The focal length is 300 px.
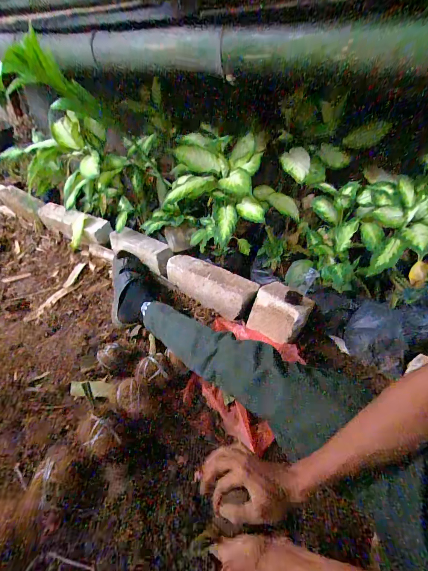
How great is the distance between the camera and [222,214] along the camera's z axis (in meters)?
0.813

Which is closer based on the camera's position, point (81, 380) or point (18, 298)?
point (81, 380)

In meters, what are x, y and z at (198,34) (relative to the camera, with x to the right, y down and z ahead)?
(-0.026, -0.428, 0.507)

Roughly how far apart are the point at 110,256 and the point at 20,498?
76.1 cm

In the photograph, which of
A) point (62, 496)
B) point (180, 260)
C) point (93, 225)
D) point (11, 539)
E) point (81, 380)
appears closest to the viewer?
point (11, 539)

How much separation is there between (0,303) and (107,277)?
37.2 centimetres

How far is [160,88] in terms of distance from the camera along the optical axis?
0.744 m

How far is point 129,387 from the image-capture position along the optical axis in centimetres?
69.3

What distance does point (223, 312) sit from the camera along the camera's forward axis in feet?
3.056

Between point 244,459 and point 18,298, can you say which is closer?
point 244,459

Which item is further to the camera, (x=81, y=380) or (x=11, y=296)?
(x=11, y=296)

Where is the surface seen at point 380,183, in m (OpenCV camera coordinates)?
(0.419, -0.257, 0.749)

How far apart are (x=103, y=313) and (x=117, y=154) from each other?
0.575m

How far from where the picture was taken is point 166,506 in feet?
1.847

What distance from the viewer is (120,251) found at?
1025 millimetres

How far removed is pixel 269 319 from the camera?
83.1cm

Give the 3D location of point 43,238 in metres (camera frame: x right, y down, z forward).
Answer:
(-0.738, -0.204, 1.285)

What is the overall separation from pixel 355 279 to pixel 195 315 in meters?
0.478

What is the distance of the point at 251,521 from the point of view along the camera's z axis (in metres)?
0.406

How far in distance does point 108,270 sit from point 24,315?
0.303 m

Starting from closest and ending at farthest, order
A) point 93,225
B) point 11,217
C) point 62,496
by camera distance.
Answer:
point 62,496 → point 93,225 → point 11,217

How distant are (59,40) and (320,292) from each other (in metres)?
0.835

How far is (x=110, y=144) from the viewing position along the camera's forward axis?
1.021m
